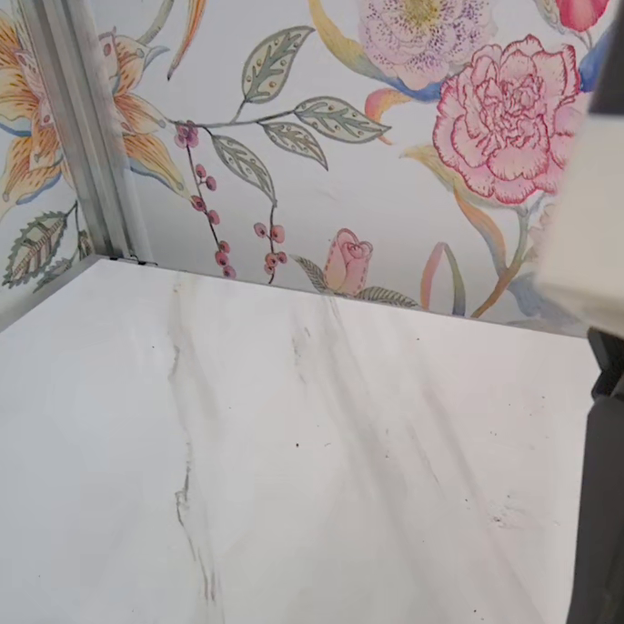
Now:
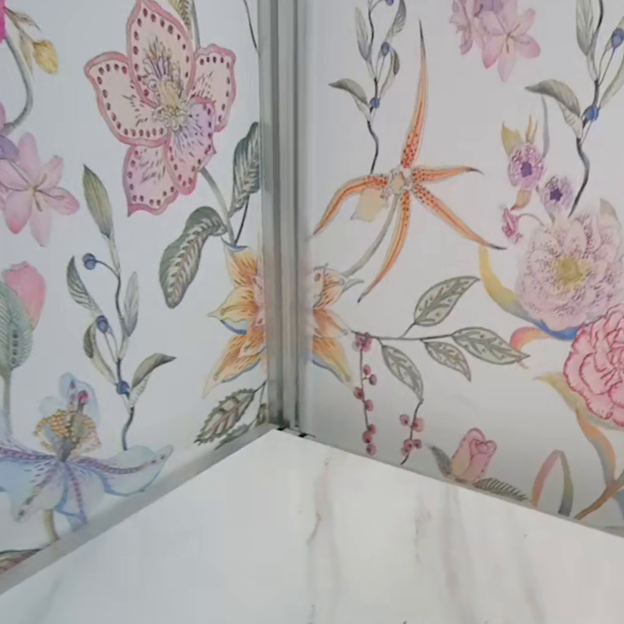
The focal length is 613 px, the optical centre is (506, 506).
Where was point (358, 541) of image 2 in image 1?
[230, 369]
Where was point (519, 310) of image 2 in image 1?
[369, 67]
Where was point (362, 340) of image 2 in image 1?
[186, 132]
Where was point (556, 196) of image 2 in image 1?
out of view
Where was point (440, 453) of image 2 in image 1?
[310, 265]
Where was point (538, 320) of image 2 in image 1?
[393, 79]
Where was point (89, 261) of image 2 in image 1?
out of view
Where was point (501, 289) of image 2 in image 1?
[342, 40]
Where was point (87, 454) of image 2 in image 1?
out of view
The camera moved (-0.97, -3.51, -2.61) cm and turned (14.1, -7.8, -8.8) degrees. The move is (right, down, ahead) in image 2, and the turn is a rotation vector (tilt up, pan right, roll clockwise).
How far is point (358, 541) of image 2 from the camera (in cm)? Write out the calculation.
Match in image 1: (230, 369)
Lens distortion: small, but non-square pixels can throw off triangulation
Depth by eye ≈ 57.2 cm
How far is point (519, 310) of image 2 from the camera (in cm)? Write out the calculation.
Match in image 1: (369, 67)
Lens distortion: small, but non-square pixels can throw off triangulation
Depth by eye ≈ 66.9 cm
